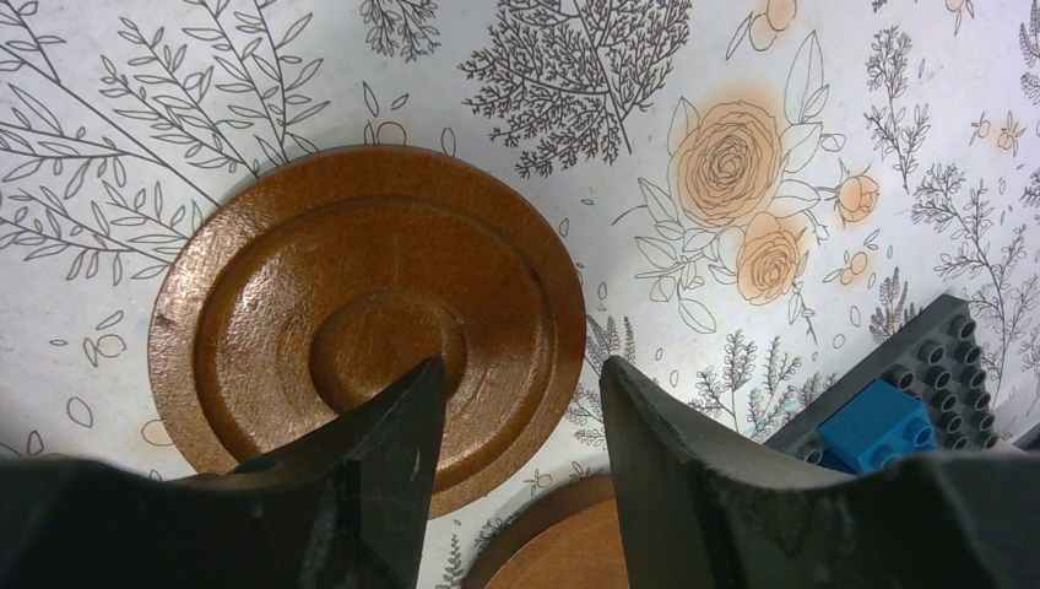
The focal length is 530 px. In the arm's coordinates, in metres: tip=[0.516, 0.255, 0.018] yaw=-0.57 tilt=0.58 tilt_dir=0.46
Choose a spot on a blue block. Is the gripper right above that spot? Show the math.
Blue block: at (878, 430)
Going straight down, the gripper lands at: (516, 357)
Error right in the picture ≈ 0.133 m
Error up in the picture ≈ -0.045 m
Picture right, in the arm's axes = (cos(yaw), sin(yaw)) = (cos(-0.57), sin(-0.57)) = (0.842, -0.540)
Picture up, in the arm's axes = (-sin(yaw), cos(yaw)) = (0.540, 0.842)
Move = error right × picture right + error up × picture up = 0.133 × (0.842, -0.540) + (-0.045) × (0.540, 0.842) = (0.088, -0.110) m
Goal = tip + move = (0.516, 0.255) + (0.088, -0.110) = (0.604, 0.145) m
Length of the move = √(0.088² + (-0.110)²) = 0.141 m
Lined up (within 0.02 m)? 0.141 ≥ 0.02, so no
